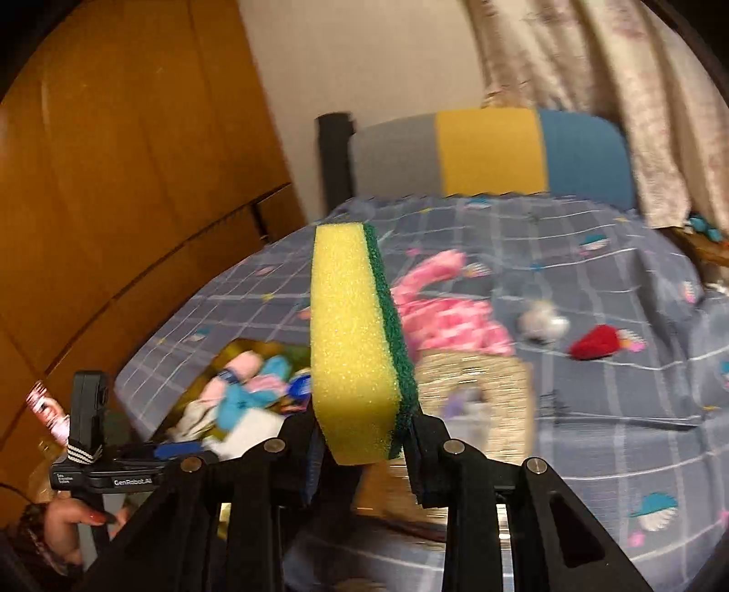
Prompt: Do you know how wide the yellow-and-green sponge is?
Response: 2.9 cm

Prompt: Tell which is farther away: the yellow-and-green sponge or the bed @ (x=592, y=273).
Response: the bed

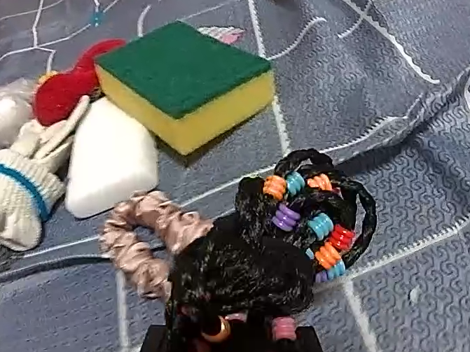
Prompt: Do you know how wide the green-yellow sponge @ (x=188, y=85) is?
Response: 7.6 cm

